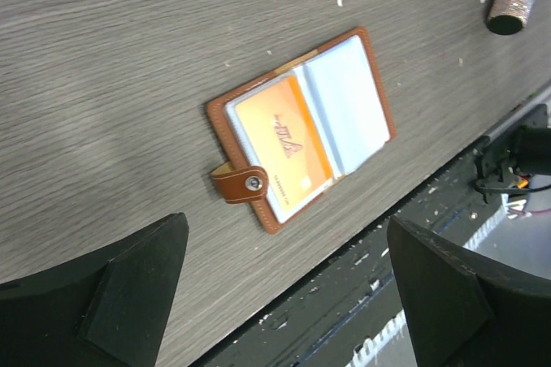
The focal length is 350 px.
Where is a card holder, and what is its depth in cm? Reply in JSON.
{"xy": [303, 124], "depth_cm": 25.8}
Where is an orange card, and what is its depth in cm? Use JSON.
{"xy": [274, 116], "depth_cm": 24.3}
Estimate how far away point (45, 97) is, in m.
0.175
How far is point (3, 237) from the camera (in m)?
0.171
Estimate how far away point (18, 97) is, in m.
0.169
